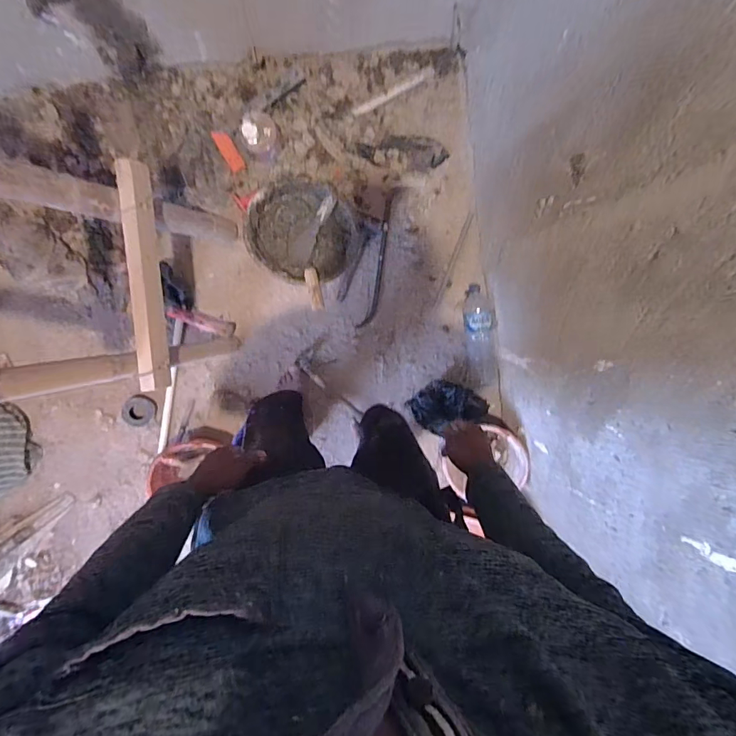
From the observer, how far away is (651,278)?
732 mm

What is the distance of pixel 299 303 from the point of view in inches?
54.05

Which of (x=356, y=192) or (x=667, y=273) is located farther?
(x=356, y=192)

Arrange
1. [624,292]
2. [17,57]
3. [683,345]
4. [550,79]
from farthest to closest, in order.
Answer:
1. [17,57]
2. [550,79]
3. [624,292]
4. [683,345]

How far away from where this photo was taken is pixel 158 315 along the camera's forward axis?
3.101 ft

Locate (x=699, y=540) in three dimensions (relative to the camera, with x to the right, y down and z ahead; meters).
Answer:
(0.541, 0.281, 0.725)

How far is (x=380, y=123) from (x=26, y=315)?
47.84 inches

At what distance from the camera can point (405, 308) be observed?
1443mm

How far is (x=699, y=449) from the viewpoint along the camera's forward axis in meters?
0.696

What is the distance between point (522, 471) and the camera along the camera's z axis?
4.448 feet

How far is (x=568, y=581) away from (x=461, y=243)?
116.7 centimetres

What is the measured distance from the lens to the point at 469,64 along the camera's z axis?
1.276 metres

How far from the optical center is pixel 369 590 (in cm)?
24.5

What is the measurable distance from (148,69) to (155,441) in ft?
3.485

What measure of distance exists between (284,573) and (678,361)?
2.356 feet

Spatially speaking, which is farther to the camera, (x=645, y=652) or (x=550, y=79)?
(x=550, y=79)

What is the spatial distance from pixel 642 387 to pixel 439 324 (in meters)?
0.740

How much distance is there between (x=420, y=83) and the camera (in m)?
1.364

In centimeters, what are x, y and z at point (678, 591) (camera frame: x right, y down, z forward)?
(55.4, 39.8, 79.3)

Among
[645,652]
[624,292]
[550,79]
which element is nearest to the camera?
[645,652]

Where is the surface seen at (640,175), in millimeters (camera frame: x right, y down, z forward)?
(440, -310, 718)

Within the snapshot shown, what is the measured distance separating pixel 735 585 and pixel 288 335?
3.795 ft

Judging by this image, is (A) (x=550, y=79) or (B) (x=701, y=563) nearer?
(B) (x=701, y=563)
